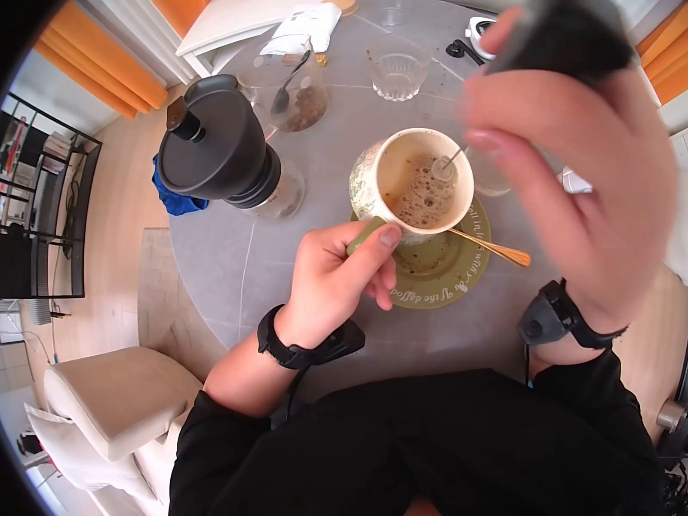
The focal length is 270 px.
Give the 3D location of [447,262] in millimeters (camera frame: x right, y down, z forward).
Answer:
(120, 5, 294)

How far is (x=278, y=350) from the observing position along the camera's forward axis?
21.8 centimetres

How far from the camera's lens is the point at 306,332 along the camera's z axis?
20.8 centimetres

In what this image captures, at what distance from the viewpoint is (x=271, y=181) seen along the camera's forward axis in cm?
24.9

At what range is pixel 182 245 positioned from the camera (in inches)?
14.22

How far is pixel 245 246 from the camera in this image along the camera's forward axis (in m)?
0.341

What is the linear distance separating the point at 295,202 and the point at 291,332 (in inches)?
7.16

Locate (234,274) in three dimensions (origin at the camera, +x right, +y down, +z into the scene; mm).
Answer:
(-150, 22, 342)

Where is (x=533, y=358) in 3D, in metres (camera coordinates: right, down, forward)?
(0.210, 0.114, 0.228)

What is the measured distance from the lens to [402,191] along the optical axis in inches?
9.02

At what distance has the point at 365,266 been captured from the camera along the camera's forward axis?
175 millimetres

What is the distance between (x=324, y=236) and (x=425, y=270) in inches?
6.09

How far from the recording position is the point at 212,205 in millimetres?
353

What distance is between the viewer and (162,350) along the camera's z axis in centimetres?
105.8

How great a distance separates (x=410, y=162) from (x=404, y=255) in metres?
0.115
